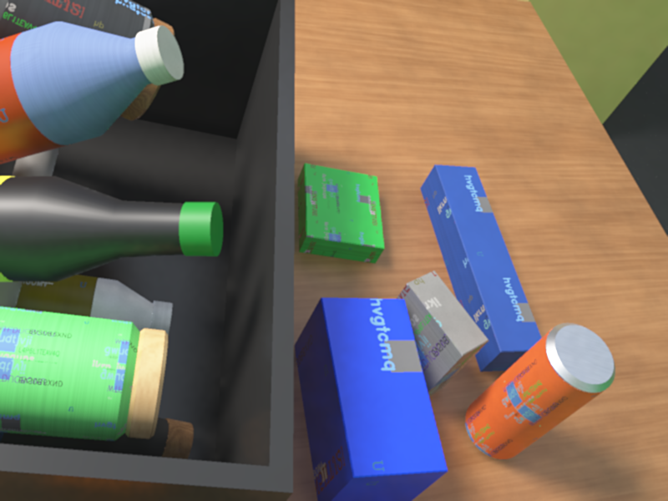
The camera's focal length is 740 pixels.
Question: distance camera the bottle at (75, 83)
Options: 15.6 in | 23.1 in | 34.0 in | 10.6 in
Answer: 15.6 in

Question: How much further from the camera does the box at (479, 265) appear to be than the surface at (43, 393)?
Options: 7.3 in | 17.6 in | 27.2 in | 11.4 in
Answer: 11.4 in

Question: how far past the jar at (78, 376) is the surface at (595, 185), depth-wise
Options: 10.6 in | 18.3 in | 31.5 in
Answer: 18.3 in

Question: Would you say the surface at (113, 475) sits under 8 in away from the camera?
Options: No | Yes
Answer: No

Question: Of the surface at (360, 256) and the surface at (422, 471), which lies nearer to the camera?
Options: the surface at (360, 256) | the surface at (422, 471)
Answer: the surface at (422, 471)

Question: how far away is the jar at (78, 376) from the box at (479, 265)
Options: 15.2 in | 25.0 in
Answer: 15.2 in

